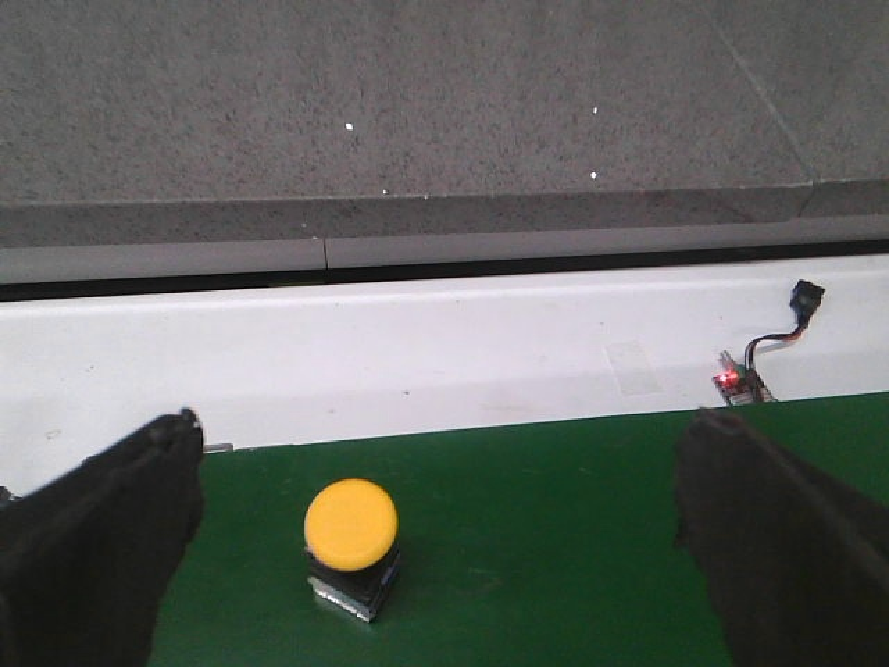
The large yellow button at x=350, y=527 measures 3.5 cm across.
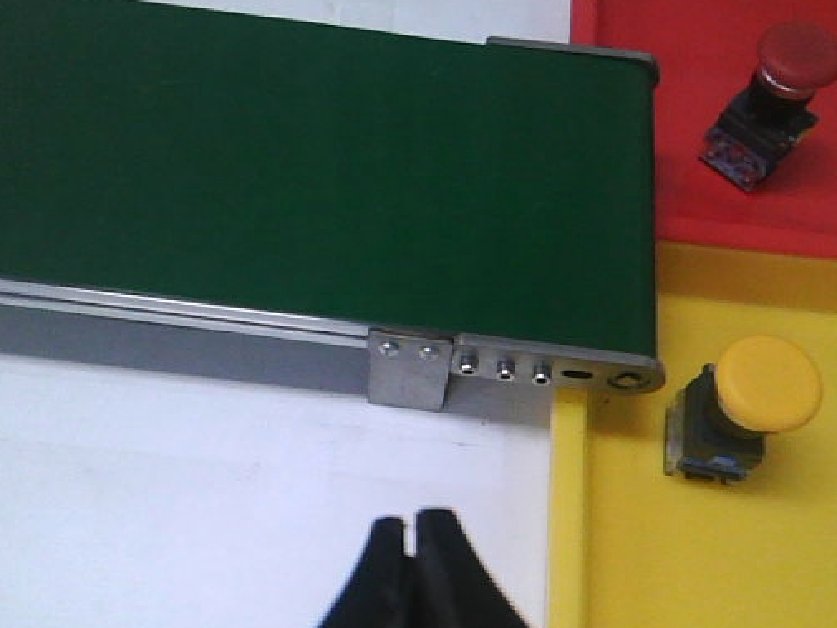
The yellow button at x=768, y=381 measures 3.7 cm across.
